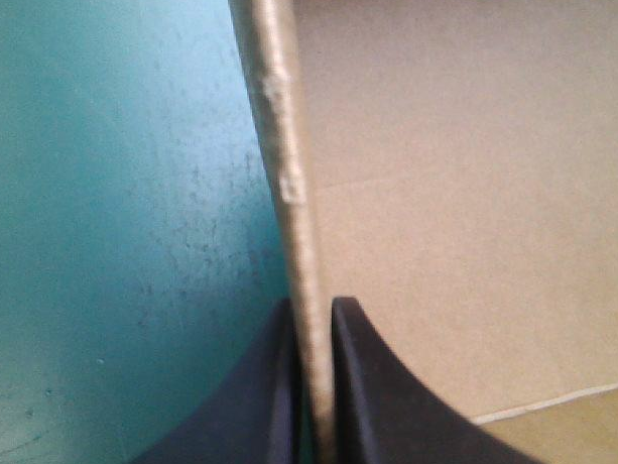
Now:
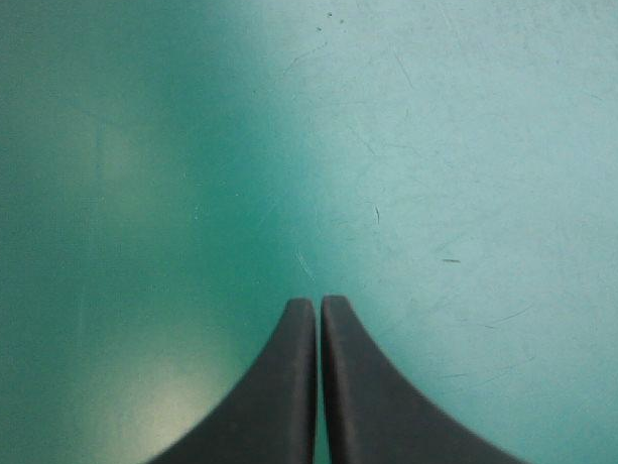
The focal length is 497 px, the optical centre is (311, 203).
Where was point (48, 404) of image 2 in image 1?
out of view
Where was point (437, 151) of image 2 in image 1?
out of view
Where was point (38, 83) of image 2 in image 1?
out of view
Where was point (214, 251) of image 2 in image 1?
out of view
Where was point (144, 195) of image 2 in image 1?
out of view
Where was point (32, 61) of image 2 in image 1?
out of view
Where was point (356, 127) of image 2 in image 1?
out of view
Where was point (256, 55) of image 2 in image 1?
out of view
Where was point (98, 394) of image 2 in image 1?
out of view
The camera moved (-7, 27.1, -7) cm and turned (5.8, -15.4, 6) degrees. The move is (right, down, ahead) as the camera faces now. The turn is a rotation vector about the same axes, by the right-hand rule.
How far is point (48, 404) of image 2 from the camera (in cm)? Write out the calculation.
Same point in image 1: out of view, so can't triangulate
Depth by eye ≈ 29.8 cm
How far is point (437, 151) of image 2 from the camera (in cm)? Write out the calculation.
Same point in image 1: out of view, so can't triangulate
Depth by eye ≈ 31.3 cm
